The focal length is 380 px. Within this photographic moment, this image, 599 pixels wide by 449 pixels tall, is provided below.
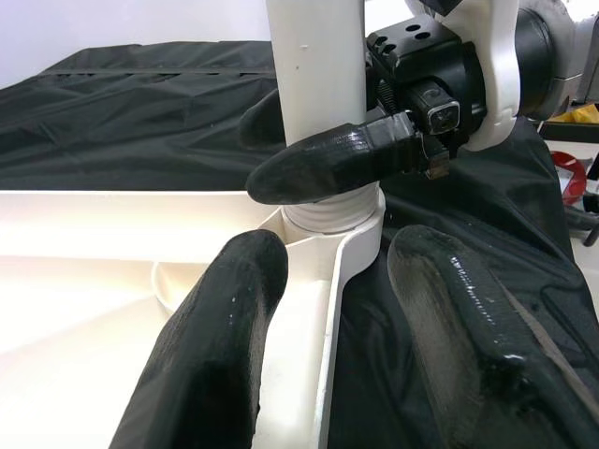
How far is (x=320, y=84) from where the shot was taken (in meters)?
0.144

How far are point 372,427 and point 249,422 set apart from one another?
0.355 feet

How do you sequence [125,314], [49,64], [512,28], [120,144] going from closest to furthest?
1. [512,28]
2. [125,314]
3. [120,144]
4. [49,64]

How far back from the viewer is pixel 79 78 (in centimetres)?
49.1

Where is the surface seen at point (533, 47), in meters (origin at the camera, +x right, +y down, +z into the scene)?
(0.094, -0.072, 0.152)

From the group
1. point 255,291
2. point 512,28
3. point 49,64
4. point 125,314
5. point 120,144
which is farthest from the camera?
point 49,64

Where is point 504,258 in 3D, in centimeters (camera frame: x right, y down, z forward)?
(11.4, 2.0, 21.0)

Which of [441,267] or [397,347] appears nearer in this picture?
[441,267]

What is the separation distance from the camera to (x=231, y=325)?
0.200 ft

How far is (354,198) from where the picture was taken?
17.2 centimetres

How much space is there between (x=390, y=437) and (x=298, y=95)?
142 millimetres

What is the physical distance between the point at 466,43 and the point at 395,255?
0.325 feet

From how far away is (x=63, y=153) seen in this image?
0.356 metres

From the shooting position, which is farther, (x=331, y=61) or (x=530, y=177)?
(x=530, y=177)

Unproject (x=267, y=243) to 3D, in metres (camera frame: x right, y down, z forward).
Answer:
(-0.009, 0.005, 0.092)

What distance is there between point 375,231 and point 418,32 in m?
0.093

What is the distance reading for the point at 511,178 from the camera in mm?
250

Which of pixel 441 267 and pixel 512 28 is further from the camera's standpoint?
pixel 512 28

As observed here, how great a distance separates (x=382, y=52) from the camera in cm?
15.2

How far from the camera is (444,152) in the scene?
0.479ft

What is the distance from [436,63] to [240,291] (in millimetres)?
122

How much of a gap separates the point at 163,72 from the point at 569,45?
0.453 metres

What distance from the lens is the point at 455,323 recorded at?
0.209 feet
